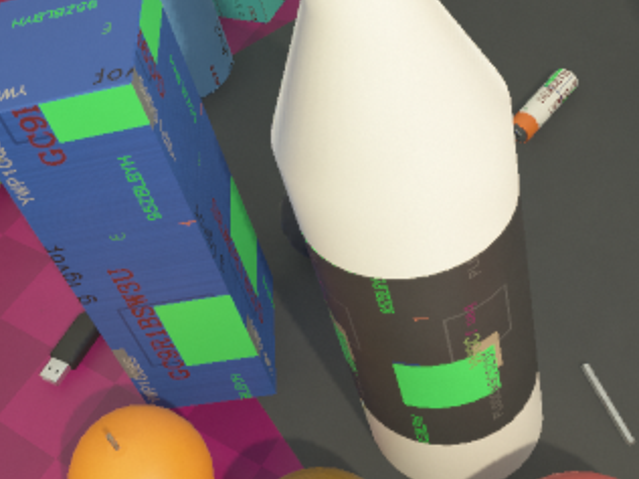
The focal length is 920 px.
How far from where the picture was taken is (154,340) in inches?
16.60

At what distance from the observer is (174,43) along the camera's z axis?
37.7 centimetres

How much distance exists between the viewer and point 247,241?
45.6cm

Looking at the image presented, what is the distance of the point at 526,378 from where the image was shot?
0.379 meters

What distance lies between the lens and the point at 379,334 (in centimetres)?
33.2

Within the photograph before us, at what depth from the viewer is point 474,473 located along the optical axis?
1.326 ft

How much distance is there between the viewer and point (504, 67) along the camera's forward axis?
0.574m

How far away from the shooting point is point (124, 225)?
0.361m
